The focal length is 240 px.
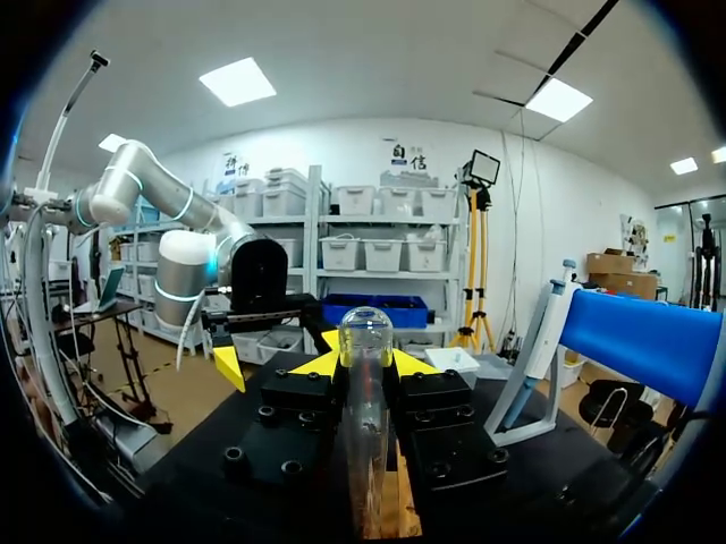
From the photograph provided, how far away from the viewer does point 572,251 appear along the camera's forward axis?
217.7 cm

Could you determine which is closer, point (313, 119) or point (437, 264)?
point (437, 264)

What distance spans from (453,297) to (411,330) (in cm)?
65.5

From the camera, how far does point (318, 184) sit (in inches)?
71.44

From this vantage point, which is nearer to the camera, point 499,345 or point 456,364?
point 456,364

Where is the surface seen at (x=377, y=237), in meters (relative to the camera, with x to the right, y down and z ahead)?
(0.086, -0.249, 2.181)

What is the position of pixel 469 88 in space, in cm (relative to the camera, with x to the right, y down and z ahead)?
(93.3, -162.0, 161.8)

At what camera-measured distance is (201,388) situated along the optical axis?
1369mm

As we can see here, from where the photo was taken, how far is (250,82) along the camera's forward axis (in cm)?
148.6

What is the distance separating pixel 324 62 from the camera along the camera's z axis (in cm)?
142.7

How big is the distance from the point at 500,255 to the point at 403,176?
131.0 cm

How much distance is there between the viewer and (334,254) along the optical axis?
175.8 cm

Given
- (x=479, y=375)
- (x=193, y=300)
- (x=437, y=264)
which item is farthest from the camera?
(x=437, y=264)

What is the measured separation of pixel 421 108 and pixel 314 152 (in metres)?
1.240

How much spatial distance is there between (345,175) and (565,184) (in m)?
2.799

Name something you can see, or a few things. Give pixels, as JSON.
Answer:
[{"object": "upright test tube", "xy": [365, 329]}]

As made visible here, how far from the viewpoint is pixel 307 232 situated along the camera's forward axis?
5.966 ft

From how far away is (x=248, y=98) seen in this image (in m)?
1.724
